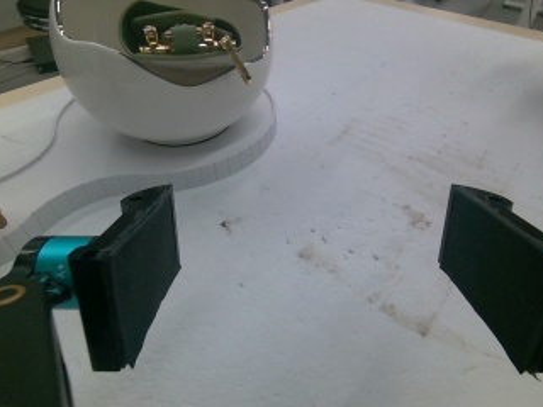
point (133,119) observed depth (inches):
8
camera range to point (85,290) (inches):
3
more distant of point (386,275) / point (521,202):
point (521,202)
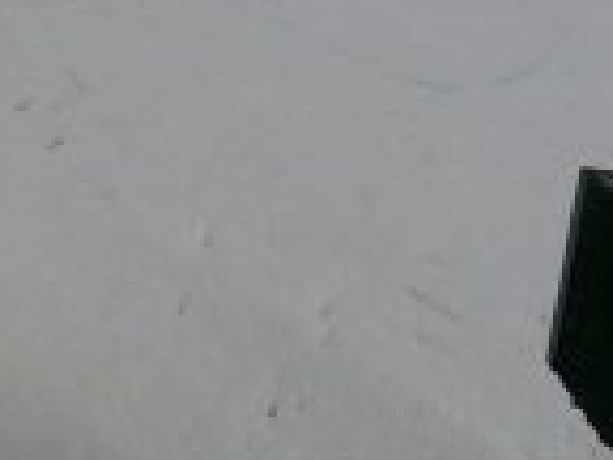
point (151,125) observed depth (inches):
8
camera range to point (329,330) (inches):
7
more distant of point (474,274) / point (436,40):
point (436,40)
